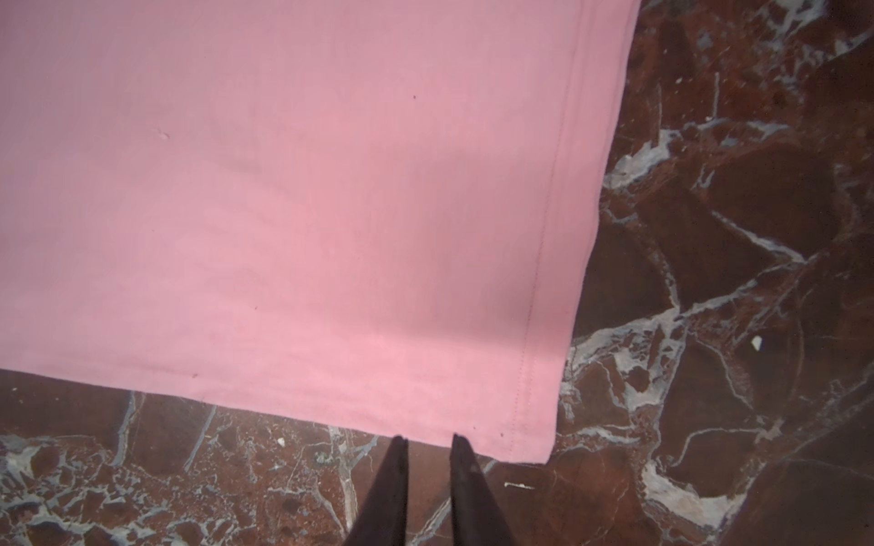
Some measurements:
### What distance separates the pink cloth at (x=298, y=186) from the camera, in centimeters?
15.7 cm

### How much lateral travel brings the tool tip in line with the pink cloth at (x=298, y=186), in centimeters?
6.3 cm left

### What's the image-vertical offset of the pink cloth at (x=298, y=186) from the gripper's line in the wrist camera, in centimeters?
5.5 cm up

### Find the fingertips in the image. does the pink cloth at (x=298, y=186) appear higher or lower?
higher

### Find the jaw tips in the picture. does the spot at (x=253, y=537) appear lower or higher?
lower

